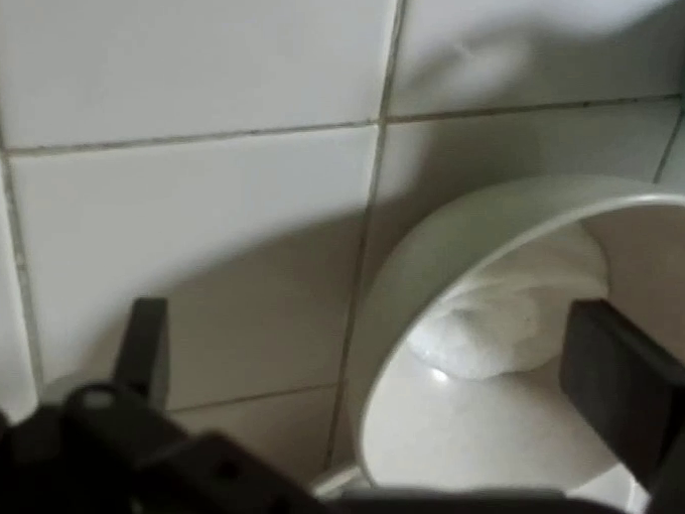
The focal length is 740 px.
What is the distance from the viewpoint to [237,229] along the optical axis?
227 millimetres

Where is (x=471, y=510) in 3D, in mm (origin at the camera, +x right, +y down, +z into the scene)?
(16, 32, 98)

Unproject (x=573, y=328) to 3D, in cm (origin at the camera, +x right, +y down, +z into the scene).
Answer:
(4.8, 1.5, 16.6)

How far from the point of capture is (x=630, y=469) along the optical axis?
0.144 m

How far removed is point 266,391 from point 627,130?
15.4cm

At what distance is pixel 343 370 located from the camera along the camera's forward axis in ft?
0.928

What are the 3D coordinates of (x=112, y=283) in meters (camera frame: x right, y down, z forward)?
(-0.071, 0.008, 0.222)

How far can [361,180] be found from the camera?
0.768 feet

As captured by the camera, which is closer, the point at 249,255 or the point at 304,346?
the point at 249,255

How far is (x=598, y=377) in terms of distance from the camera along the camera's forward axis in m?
0.156

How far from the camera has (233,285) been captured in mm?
240

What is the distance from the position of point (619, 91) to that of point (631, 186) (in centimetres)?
6.0

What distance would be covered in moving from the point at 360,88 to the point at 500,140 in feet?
0.182

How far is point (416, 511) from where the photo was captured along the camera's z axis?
9.6 cm

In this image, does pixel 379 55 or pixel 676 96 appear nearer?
pixel 379 55

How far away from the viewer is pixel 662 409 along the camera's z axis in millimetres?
136

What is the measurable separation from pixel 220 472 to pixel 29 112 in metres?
0.129

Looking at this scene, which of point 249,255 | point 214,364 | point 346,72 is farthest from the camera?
point 214,364

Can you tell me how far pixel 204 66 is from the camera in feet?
0.633

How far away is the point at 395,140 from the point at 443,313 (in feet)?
0.241

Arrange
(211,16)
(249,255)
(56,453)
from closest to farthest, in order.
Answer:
(56,453) < (211,16) < (249,255)

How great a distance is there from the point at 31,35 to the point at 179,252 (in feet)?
0.260

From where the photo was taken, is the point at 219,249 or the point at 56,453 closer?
the point at 56,453
